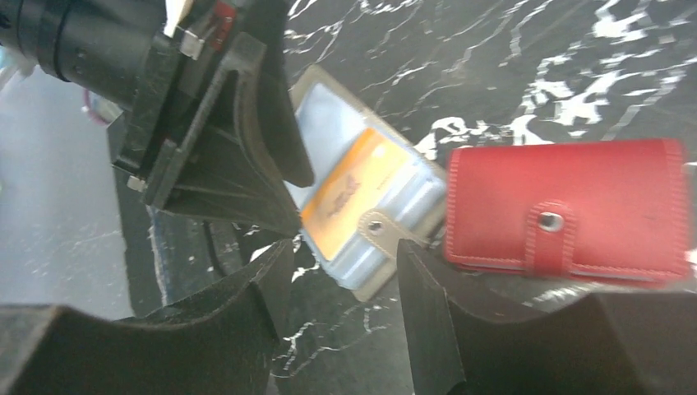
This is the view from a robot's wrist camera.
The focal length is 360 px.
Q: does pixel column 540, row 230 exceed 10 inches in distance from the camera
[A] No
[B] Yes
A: A
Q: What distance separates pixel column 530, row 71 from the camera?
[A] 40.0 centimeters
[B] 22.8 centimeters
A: B
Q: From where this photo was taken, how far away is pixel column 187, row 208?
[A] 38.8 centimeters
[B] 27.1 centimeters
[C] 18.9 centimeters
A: C
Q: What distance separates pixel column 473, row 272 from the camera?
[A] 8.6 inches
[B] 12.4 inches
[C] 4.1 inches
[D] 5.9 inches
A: A
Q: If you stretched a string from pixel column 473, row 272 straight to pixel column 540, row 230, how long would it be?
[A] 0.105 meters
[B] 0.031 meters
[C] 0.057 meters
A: C
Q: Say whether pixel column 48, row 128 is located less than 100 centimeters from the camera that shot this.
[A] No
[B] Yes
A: B
